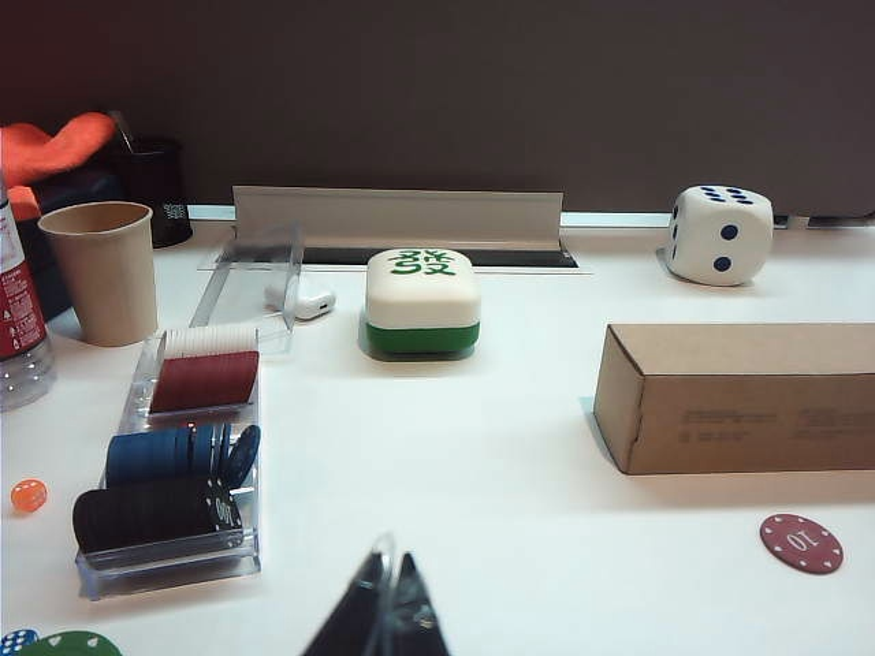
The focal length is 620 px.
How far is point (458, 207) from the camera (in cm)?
70.7
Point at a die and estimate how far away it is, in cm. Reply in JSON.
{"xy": [721, 233], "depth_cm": 59.6}
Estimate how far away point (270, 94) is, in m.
0.667
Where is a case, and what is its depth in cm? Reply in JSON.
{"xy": [309, 304], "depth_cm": 51.8}
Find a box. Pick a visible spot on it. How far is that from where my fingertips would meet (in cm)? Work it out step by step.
Where the fingertips would meet: pixel (388, 578), depth ≈ 9.5 cm
Box: pixel (737, 397), depth ≈ 34.5 cm
Ahead = object depth − fingertip depth = 34.5 − 9.5 = 25.0 cm
Right of the fingertips ≈ 16.9 cm
Down from the fingertips ≈ -0.1 cm
Distance = √(ahead² + right² + down²) = √(25.0² + 16.9² + (-0.1)²) = 30.2 cm
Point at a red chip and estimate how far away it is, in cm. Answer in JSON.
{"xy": [800, 543], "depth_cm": 31.9}
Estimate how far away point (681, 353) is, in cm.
35.8
